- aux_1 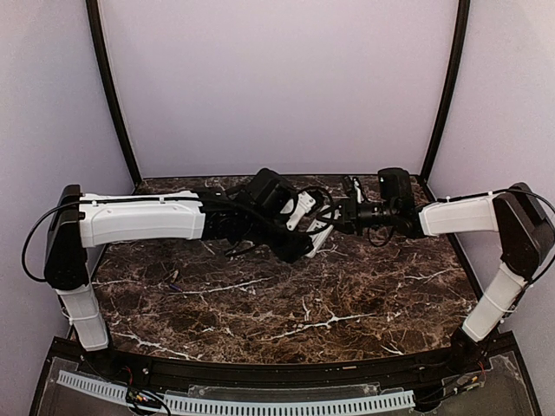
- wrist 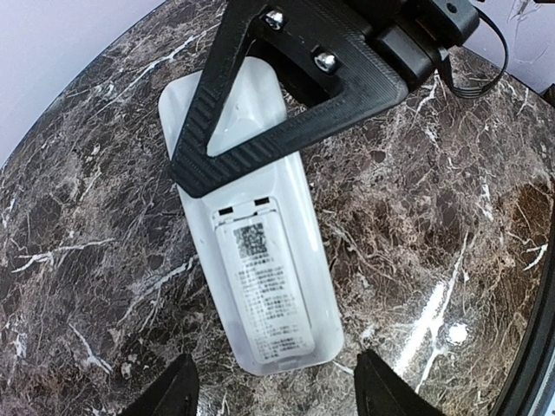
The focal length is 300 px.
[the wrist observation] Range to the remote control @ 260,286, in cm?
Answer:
10.7
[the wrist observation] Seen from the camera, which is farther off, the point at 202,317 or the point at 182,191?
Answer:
point at 202,317
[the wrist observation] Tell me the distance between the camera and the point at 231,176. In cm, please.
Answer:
9.7
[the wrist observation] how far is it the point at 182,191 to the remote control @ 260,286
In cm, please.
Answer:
4.6
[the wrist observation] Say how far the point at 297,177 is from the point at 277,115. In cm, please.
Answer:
2.3
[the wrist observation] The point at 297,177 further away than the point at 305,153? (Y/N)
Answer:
N.
